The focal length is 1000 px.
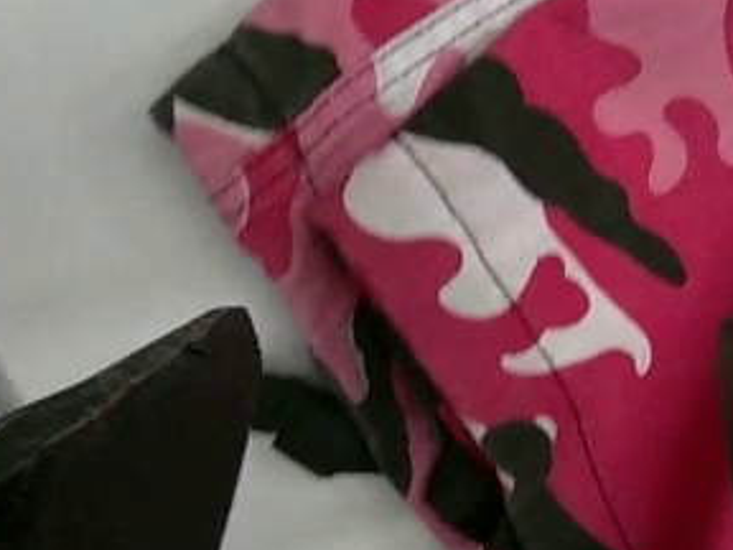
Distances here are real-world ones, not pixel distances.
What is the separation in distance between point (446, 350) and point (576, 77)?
0.219 ft

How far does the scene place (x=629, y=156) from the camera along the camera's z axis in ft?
0.740

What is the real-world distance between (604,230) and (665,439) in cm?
5.6

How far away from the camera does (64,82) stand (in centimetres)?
22.3

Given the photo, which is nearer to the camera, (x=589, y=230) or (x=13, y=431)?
(x=13, y=431)

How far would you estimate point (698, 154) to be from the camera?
227 millimetres

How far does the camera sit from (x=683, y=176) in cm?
22.8

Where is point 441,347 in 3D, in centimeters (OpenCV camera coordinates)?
(1.6, 1.5, 21.3)

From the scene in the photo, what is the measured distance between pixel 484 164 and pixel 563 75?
28 millimetres

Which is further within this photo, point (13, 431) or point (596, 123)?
point (596, 123)

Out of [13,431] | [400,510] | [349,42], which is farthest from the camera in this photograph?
[400,510]

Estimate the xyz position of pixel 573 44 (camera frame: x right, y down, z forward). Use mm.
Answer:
(46, -51, 215)

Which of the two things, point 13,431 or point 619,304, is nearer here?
point 13,431

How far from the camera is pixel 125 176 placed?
9.08 inches

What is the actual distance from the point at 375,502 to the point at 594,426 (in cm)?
6.5

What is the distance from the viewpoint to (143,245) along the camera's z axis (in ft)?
0.777

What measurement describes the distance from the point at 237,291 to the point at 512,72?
8.2cm

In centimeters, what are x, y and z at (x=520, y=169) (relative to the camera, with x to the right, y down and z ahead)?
(3.3, -2.3, 21.4)

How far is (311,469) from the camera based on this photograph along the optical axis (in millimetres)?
250

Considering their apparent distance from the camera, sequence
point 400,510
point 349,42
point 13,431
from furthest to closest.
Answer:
point 400,510 → point 349,42 → point 13,431

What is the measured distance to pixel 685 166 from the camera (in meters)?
0.227

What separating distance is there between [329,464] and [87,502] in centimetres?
15.0

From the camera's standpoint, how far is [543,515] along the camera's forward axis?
234 millimetres
